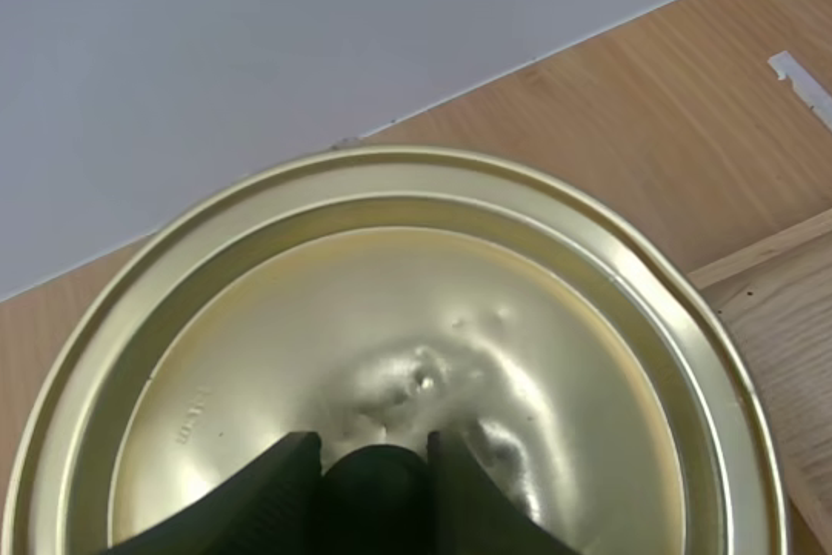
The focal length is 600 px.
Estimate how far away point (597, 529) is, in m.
0.134
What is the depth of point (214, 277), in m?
0.147
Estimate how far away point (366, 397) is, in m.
0.144
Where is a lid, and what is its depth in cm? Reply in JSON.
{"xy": [368, 294], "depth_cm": 14.7}
